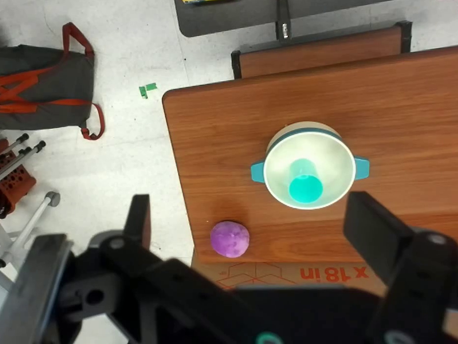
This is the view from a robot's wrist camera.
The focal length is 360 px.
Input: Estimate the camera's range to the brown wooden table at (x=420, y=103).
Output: 50.2 centimeters
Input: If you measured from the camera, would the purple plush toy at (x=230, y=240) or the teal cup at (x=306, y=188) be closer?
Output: the teal cup
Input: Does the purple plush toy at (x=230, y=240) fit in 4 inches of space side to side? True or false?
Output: true
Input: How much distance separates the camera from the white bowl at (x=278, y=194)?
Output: 55.1 centimeters
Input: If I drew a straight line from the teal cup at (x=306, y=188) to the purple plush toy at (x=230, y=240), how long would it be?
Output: 16.5 centimeters
